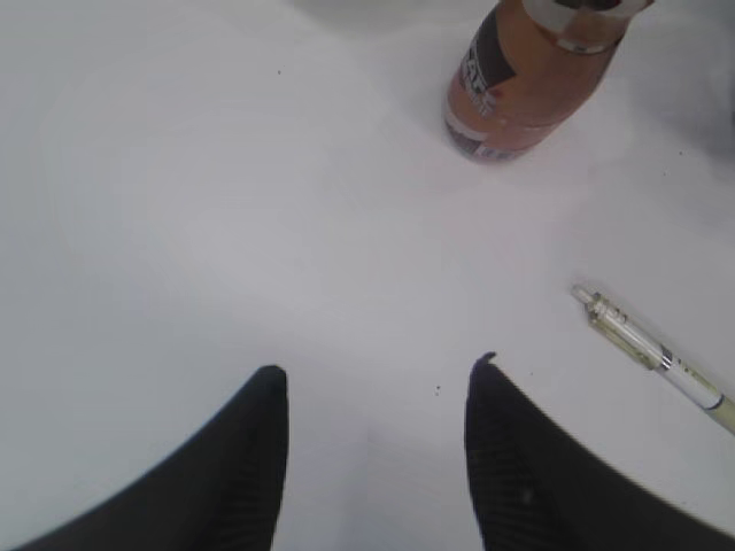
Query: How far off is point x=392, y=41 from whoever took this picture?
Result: 31.8 centimeters.
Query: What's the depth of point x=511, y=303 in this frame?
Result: 30.3 centimeters.
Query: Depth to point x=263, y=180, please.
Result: 29.9 centimeters.
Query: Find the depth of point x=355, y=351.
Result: 29.1 centimeters.
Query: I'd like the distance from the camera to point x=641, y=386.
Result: 30.4 centimeters.
